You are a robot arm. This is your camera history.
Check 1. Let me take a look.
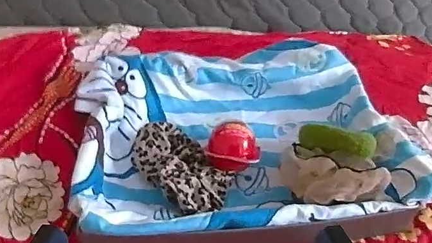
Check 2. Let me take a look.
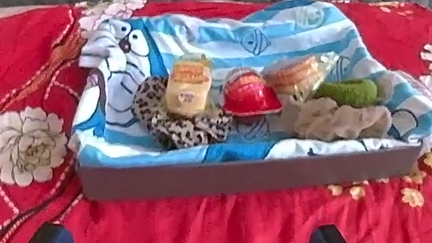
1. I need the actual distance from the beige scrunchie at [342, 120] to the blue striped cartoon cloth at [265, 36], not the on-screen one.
Just about 18.1 cm.
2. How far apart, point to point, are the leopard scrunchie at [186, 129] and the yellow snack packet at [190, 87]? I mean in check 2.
Close to 3.8 cm.
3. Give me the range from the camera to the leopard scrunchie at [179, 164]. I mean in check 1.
That's 34.7 cm.
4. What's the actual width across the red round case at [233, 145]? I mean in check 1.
Probably around 4.7 cm.
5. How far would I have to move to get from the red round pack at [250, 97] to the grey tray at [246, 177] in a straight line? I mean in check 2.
Straight line: 8.5 cm.
